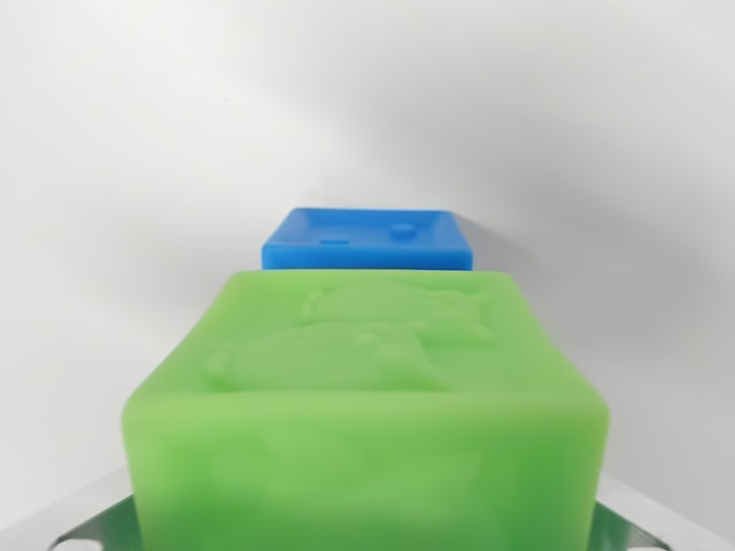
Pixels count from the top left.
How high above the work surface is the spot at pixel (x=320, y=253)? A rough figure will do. 0.05 metres
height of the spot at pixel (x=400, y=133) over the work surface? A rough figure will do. 0.00 metres
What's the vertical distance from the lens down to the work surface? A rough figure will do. 0.19 metres
